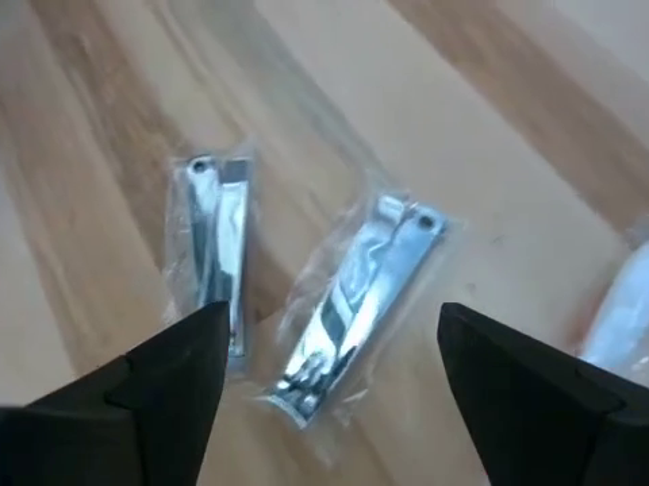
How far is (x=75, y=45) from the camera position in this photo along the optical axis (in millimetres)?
189

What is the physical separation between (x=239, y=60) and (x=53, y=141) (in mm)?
85

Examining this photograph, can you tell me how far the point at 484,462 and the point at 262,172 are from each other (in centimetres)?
11.1

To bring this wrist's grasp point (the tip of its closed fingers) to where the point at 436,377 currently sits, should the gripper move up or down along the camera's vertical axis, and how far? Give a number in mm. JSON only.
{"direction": "down", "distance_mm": 20}

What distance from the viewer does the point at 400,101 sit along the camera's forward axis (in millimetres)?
158

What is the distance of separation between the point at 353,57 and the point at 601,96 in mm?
84

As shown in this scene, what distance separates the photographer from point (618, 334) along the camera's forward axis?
0.396ft

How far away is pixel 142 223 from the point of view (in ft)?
0.519

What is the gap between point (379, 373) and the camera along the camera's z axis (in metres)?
0.132

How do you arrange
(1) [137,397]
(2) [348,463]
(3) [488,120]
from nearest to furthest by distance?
(1) [137,397] → (2) [348,463] → (3) [488,120]

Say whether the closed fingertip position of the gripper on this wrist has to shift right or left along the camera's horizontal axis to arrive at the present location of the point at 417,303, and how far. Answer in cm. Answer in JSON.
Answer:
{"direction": "right", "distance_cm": 2.5}

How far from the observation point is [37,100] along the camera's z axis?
0.599 feet

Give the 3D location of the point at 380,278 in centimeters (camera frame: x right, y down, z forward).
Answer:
(1.7, 1.1, 13.9)

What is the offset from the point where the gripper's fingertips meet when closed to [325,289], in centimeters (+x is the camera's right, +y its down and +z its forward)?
(-0.3, -0.4, 3.2)

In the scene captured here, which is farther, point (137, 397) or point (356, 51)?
point (356, 51)

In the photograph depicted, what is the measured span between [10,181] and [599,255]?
21.5cm

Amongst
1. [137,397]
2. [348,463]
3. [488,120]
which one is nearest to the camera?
[137,397]

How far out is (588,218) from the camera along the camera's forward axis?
0.137 m

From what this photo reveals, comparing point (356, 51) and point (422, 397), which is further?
point (356, 51)

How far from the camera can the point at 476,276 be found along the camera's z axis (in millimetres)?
137

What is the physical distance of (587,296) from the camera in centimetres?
13.1

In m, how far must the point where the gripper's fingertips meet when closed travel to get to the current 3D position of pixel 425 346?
0.037

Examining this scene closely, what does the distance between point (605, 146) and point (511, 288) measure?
55 mm

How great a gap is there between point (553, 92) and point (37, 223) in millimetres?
194

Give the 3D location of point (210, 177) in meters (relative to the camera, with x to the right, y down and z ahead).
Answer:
(-0.042, -0.024, 0.159)

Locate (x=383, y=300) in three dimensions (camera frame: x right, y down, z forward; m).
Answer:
(0.018, 0.018, 0.138)

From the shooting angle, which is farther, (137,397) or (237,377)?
(237,377)
